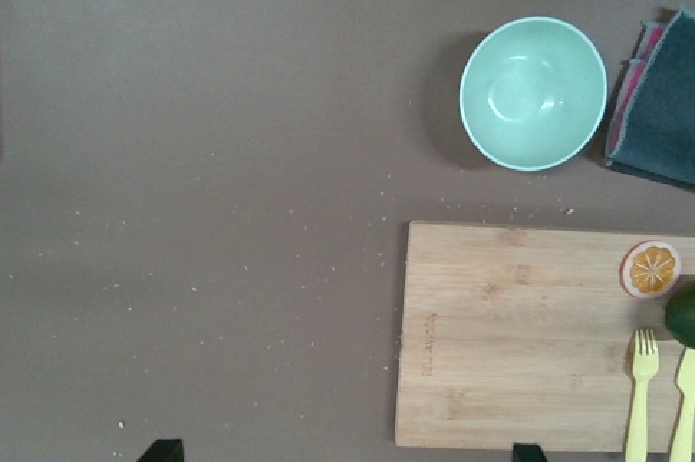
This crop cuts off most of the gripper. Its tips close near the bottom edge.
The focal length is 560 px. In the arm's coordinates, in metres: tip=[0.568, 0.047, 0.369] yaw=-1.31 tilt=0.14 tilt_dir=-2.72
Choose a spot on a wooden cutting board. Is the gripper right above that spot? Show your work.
Wooden cutting board: at (521, 317)
Spot straight below the gripper: (364, 220)
Gap right in the picture ≈ 0.150 m
Gap up in the picture ≈ -0.097 m
Picture right, in the arm's axes = (cos(yaw), sin(yaw)) = (cos(-1.31), sin(-1.31)) = (0.258, -0.966)
Picture up, in the arm's axes = (-sin(yaw), cos(yaw)) = (0.966, 0.258)
Move = gap right * picture right + gap up * picture up = 0.150 * (0.258, -0.966) + (-0.097) * (0.966, 0.258) = (-0.055, -0.170) m
New position = tip + move = (0.568, 0.047) + (-0.055, -0.170) = (0.513, -0.123) m
Distance to move = sqrt((-0.055)^2 + (-0.170)^2) = 0.179 m
Lined up (within 0.02 m)? 0.179 >= 0.02, so no
